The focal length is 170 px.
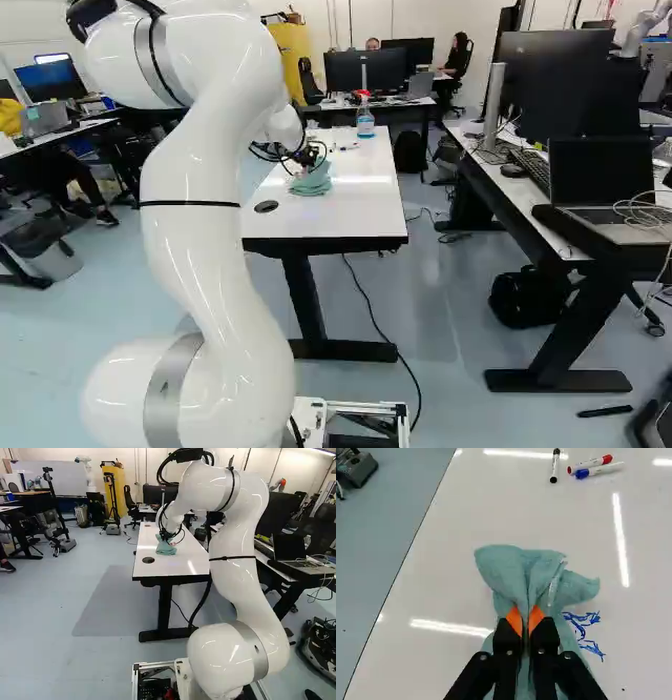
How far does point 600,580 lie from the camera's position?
0.269m

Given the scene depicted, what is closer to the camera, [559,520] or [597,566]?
[597,566]

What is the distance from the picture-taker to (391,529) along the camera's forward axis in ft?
4.974

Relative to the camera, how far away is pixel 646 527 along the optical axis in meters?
0.312

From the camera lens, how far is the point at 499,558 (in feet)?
0.687

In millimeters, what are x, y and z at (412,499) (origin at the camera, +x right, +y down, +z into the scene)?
(-809, -664, 1675)

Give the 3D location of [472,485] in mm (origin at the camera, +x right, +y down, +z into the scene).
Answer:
(-69, -204, 418)

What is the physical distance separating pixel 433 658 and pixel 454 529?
0.762 ft

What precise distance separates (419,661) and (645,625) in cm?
32.8

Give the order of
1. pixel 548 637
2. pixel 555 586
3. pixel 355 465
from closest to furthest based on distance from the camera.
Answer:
pixel 548 637 < pixel 555 586 < pixel 355 465

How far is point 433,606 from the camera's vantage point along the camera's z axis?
282mm

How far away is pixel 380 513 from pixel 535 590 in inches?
74.54

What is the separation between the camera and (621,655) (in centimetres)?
21.3

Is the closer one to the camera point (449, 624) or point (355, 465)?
point (449, 624)

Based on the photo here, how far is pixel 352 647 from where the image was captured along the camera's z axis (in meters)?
1.075

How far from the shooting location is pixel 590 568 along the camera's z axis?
0.283 meters

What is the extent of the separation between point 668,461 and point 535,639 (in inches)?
23.27

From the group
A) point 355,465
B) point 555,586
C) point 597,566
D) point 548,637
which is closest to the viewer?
point 548,637

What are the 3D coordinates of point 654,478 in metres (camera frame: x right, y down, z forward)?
(0.359, -0.230, 0.375)

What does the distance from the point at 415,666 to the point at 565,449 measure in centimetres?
58.1

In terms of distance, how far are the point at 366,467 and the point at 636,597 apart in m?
2.459

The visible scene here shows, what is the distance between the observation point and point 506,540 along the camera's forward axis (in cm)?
33.0
